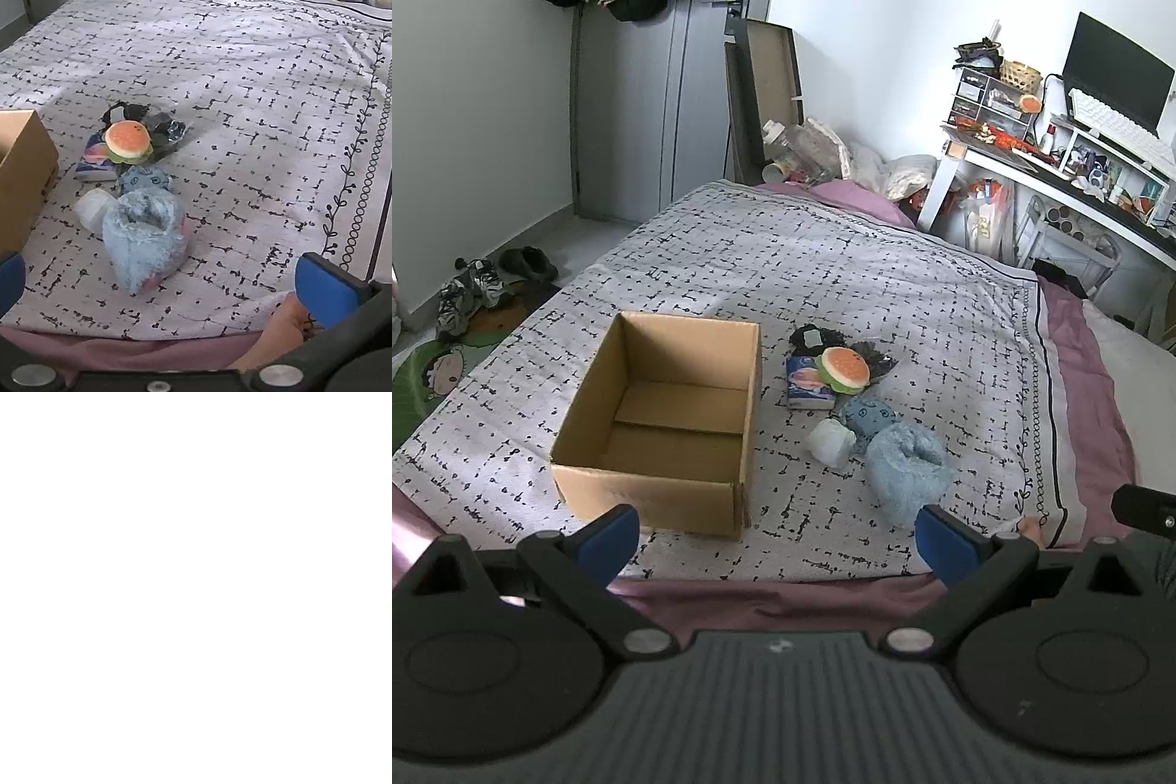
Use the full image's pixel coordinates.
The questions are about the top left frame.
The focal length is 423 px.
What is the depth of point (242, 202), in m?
0.447
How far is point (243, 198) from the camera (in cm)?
44.9
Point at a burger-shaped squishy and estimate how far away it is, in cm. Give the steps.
Position in the image: (127, 142)
Endpoints: (107, 149), (150, 136)
Apparent span = √((150 − 107)² + (149 − 136)²) = 45 px
True span ≈ 5.1 cm
Depth = focal length × true span / apparent span = 423 × 5.1 / 45 = 47.9 cm
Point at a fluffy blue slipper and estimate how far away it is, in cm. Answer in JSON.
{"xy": [144, 238], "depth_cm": 35.3}
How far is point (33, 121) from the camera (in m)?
0.464
